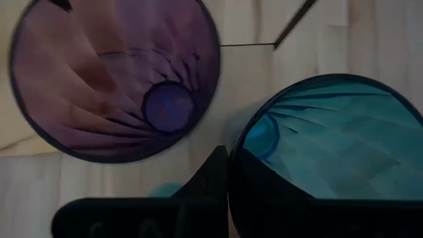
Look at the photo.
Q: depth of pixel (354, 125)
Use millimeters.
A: Approx. 125 millimeters
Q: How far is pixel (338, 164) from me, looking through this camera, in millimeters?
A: Approx. 133 millimeters
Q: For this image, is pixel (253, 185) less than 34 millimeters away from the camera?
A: No
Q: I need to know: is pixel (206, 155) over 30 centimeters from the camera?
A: No
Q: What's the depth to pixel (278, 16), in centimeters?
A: Approx. 30.6 centimeters
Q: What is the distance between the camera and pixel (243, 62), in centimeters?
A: Approx. 25.5 centimeters
